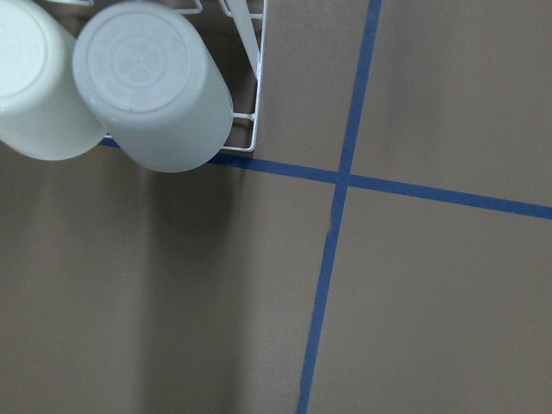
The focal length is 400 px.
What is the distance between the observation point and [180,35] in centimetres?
17.1

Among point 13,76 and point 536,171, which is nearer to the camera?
point 13,76

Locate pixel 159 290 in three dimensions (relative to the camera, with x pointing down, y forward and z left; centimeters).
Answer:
(7.1, 33.6, 9.9)

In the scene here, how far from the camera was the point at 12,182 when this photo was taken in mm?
335

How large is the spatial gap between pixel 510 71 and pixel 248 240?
0.813ft

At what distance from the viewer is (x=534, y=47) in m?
0.311

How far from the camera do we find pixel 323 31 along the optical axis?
0.316 metres

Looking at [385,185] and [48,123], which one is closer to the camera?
[48,123]

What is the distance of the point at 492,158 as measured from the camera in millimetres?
318

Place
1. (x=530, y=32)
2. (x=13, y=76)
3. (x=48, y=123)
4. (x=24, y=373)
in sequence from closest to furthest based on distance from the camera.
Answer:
(x=13, y=76) → (x=48, y=123) → (x=530, y=32) → (x=24, y=373)

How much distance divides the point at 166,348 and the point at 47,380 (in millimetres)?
111

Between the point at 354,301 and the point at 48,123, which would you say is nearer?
the point at 48,123

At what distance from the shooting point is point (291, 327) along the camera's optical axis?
0.335 metres

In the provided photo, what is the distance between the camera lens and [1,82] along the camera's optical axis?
6.84 inches

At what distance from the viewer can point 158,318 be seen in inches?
13.30

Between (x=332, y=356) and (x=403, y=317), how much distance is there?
0.067 m

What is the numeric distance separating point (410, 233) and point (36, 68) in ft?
0.901

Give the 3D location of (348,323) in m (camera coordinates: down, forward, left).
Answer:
(0.099, 0.333, -0.060)

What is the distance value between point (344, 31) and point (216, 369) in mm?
297

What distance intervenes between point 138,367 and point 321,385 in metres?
0.157

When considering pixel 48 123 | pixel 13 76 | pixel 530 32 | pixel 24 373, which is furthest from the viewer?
pixel 24 373

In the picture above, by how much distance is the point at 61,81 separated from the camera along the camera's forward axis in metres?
0.184

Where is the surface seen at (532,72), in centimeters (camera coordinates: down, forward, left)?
(-10.5, 31.3, -20.1)
